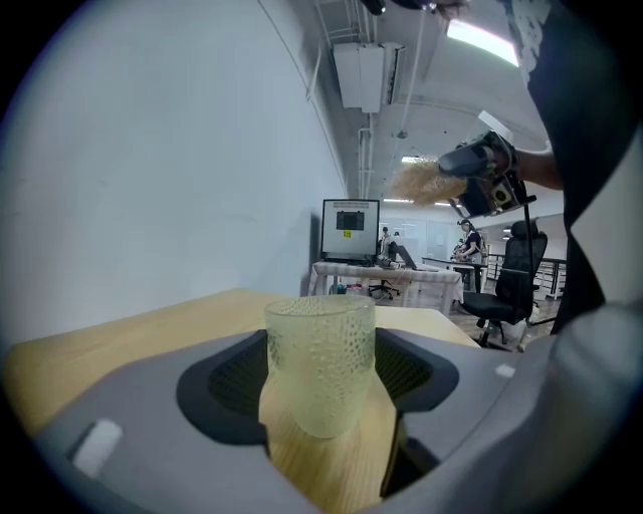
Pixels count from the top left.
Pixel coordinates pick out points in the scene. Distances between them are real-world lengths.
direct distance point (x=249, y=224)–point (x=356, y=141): 11 ft
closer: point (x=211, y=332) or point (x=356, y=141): point (x=211, y=332)
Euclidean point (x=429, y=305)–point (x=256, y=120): 11 ft
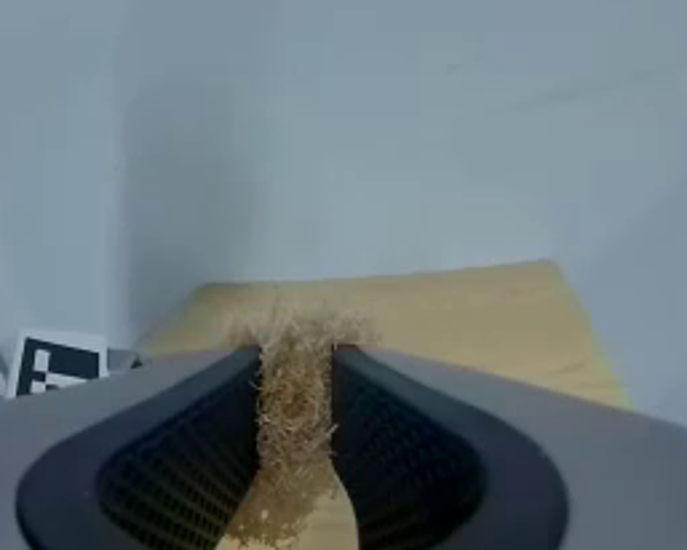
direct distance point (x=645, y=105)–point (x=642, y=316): 1 ft
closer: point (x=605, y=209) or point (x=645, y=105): point (x=645, y=105)
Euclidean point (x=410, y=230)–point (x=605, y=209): 1 ft
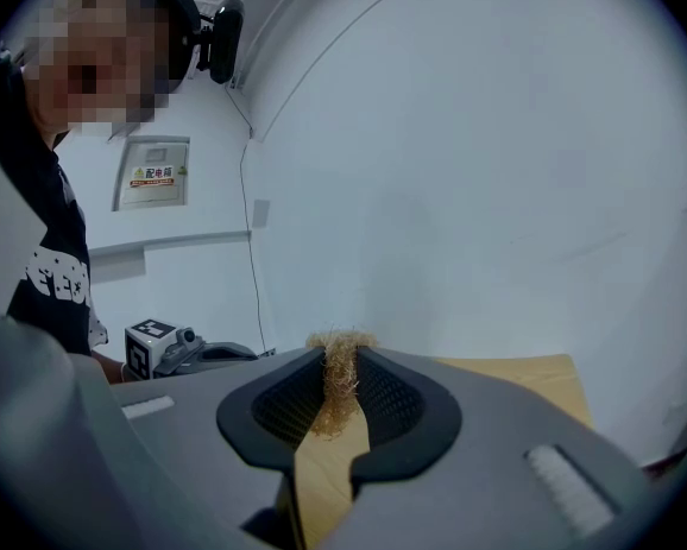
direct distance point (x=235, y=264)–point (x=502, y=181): 4 ft
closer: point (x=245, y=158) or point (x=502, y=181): point (x=502, y=181)
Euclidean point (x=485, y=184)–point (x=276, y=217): 3 ft
